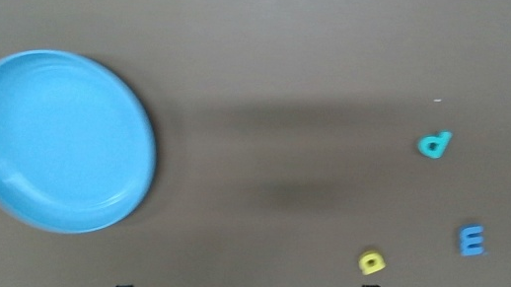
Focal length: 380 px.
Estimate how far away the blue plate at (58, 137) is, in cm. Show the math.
Physical span ≈ 19.5 cm
Edges: (58, 51), (58, 231)
Span in pixels = 231 − 51 = 180 px
Distance = focal length × physical span / span in pixels = 380 × 19.5 / 180 = 41.2 cm
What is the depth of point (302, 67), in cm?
39.2
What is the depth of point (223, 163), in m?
0.42
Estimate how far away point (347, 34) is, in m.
0.38
